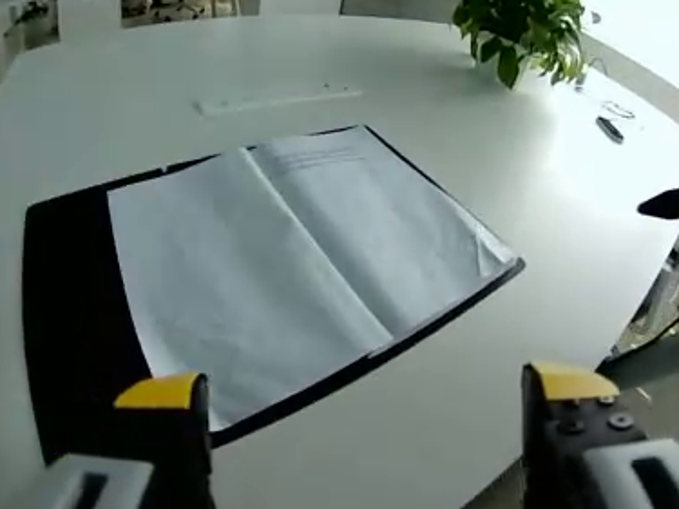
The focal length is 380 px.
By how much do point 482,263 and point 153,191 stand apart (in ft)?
1.204

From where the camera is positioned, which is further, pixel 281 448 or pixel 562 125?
pixel 562 125

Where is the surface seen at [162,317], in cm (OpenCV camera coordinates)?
(-14.7, 5.6, 29.2)

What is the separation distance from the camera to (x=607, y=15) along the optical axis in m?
1.565

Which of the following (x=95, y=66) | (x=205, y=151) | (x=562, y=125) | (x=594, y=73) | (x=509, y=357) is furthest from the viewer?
(x=594, y=73)

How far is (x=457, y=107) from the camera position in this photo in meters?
0.677

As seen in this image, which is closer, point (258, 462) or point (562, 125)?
point (258, 462)

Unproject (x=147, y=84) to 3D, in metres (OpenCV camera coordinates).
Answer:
(-0.354, -0.293, 0.576)

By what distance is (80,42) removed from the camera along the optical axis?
0.710m

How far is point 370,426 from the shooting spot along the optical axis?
26.0 cm

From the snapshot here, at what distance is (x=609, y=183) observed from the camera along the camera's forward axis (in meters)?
0.578

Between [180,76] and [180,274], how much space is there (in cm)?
46.9

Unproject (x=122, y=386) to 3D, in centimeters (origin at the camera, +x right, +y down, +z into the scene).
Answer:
(-16.5, 10.6, 24.5)

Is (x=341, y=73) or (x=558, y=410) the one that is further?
(x=341, y=73)

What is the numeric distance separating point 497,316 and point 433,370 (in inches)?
3.69

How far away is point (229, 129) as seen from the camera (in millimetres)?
502

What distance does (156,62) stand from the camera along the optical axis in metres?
0.648

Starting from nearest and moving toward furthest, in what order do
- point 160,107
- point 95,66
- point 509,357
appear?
point 509,357 < point 160,107 < point 95,66

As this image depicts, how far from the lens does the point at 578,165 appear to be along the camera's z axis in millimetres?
602

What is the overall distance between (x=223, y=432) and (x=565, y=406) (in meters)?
0.229

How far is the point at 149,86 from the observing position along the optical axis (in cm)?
57.1

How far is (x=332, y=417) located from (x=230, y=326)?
0.351 ft

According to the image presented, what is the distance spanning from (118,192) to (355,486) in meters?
0.376
